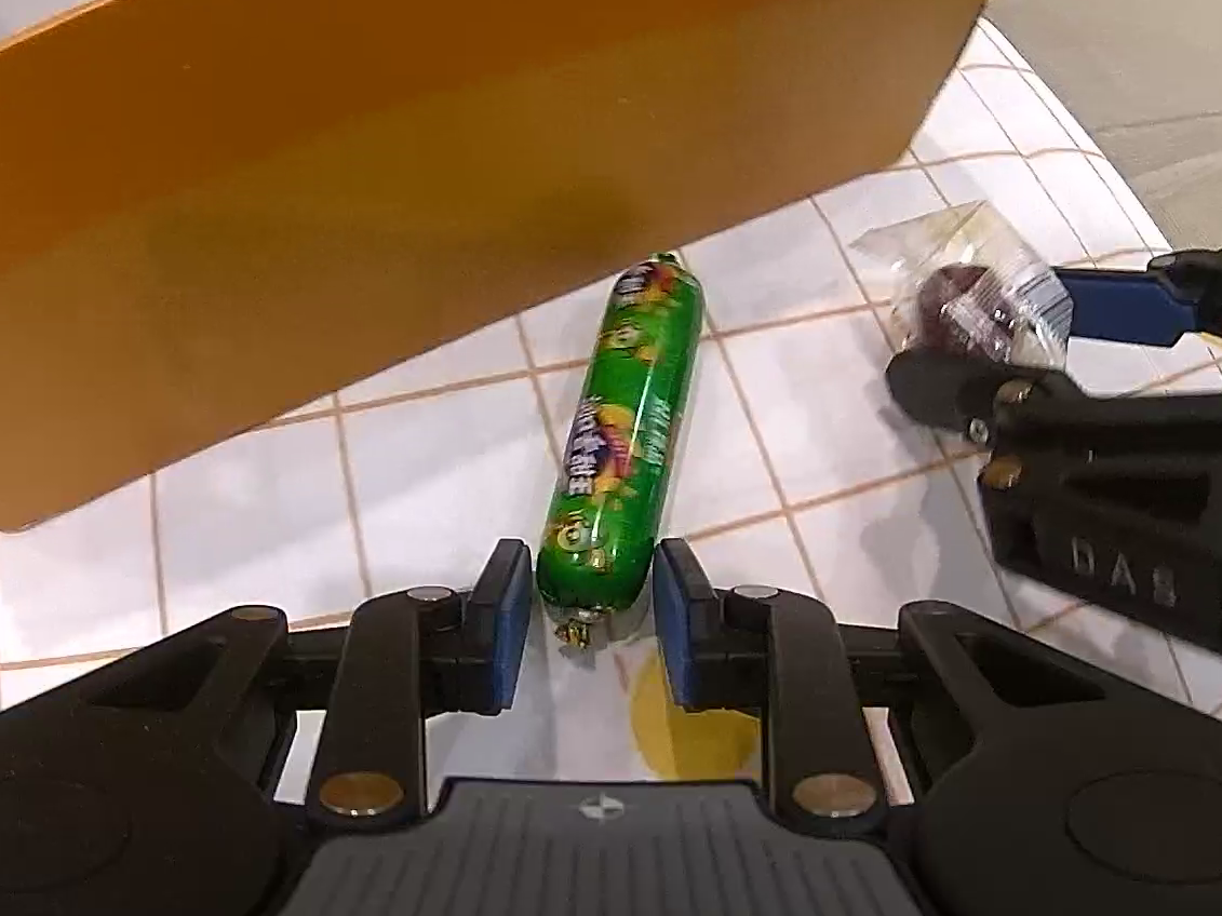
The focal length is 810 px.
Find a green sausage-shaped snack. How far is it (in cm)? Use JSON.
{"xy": [599, 536], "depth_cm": 14.8}
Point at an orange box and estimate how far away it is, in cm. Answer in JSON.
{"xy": [124, 136], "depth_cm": 9.8}
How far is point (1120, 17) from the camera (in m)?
0.360
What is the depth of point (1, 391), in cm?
11.9
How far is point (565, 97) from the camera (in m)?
0.144
